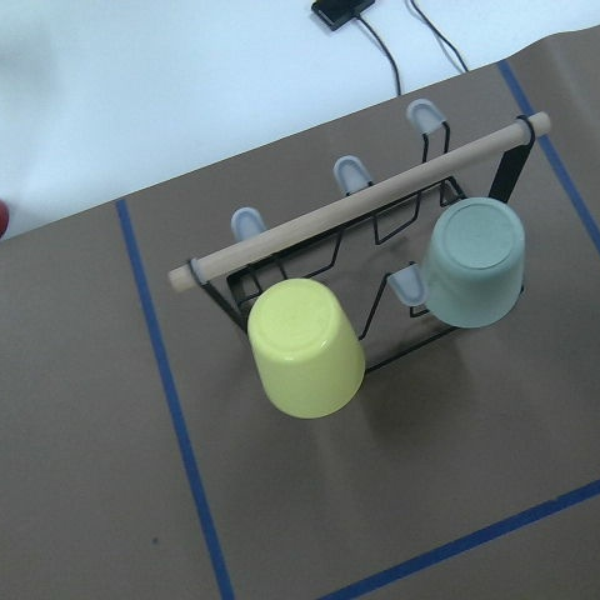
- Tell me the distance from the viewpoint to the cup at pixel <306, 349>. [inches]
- 13.7 inches.
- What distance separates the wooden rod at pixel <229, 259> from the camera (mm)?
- 351 millimeters.
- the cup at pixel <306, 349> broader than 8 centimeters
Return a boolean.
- False
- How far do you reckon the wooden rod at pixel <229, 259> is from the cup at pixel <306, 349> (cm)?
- 7.2 centimeters.
